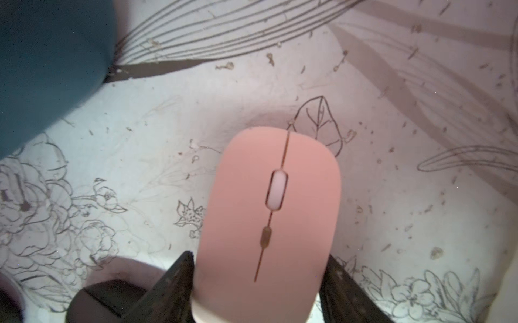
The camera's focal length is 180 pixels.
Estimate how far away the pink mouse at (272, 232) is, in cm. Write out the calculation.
Actual span: about 5.5 cm
Edge pixels: (204, 219), (331, 244)
Span in pixels = sqrt((331 - 204)^2 + (244 - 219)^2) = 129 px
Distance from the camera = focal length * actual span / span in pixels = 180 * 5.5 / 129 = 7.7 cm
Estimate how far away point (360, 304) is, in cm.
6.2
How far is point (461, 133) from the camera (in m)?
0.085
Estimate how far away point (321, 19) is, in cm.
8.6
